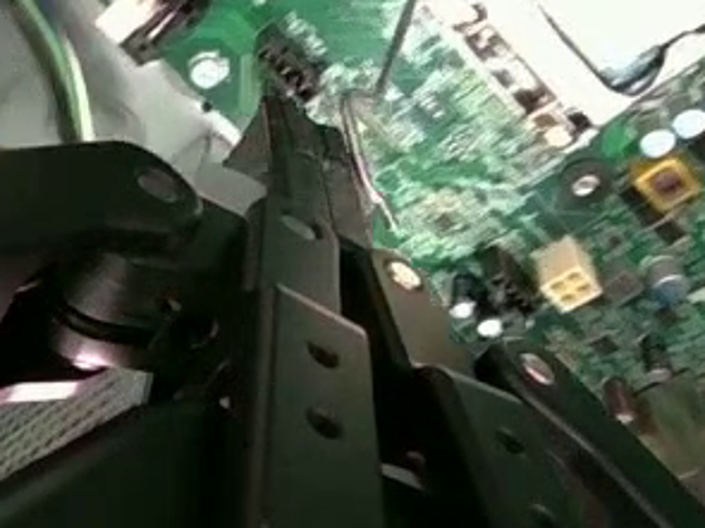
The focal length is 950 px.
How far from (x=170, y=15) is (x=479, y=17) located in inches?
2.43

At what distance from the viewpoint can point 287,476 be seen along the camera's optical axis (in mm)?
76

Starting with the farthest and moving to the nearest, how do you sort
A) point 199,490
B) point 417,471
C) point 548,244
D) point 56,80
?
point 548,244 > point 56,80 > point 417,471 > point 199,490

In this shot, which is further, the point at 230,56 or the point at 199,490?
the point at 230,56

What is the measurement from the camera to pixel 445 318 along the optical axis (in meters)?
0.13

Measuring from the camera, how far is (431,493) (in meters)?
0.10

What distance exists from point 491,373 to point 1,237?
0.06 metres

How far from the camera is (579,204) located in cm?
22.2

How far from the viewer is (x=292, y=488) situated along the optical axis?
0.247 feet

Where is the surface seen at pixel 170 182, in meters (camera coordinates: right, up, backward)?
(-0.022, 0.010, -0.114)

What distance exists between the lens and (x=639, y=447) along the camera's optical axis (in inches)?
4.64

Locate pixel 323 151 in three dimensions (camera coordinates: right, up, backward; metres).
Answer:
(-0.005, 0.018, -0.155)

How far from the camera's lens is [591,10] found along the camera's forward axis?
189 mm

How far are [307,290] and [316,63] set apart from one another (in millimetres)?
104

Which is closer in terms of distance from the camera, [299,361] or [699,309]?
[299,361]

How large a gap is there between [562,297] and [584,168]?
30 mm

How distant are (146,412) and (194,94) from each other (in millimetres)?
143

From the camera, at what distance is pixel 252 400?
8.4 cm

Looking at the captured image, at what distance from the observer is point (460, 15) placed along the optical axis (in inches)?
7.58

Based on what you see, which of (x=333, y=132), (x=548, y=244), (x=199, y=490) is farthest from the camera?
(x=548, y=244)

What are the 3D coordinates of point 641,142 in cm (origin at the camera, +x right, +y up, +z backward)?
(6.0, 2.6, -20.7)

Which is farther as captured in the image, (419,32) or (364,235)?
(419,32)

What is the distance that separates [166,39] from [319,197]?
70 mm
